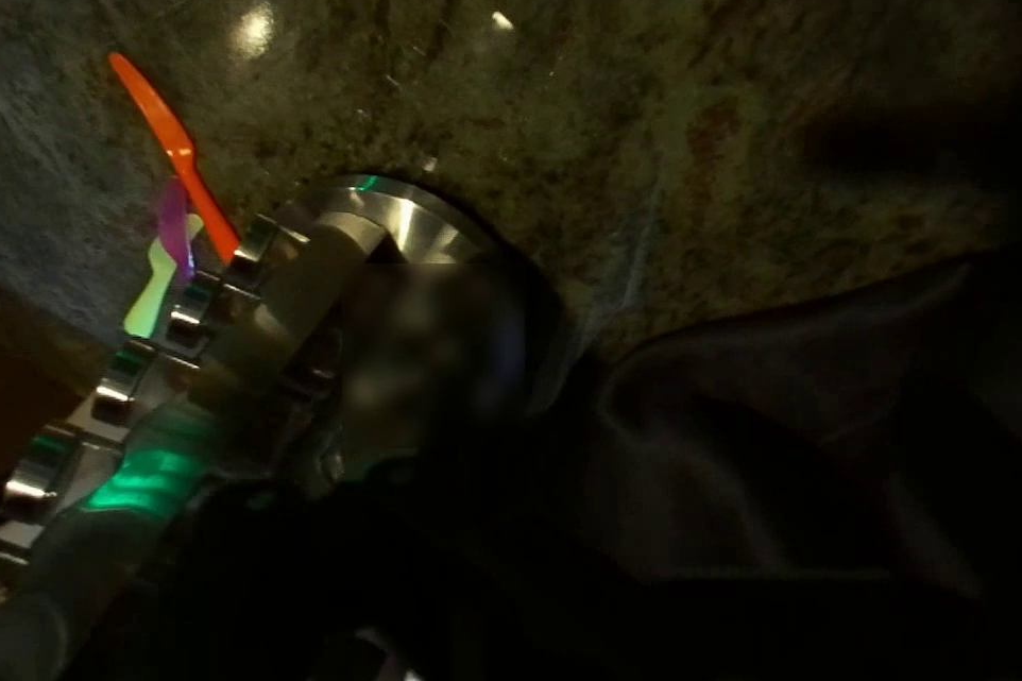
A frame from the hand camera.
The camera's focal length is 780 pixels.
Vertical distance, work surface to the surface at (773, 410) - 2.5 centimetres
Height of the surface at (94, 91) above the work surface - 0.0 centimetres
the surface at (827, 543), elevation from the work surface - 11.5 centimetres
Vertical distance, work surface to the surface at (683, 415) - 4.9 centimetres
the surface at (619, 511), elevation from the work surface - 10.6 centimetres
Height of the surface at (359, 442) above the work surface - 18.7 centimetres
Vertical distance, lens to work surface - 38.9 centimetres
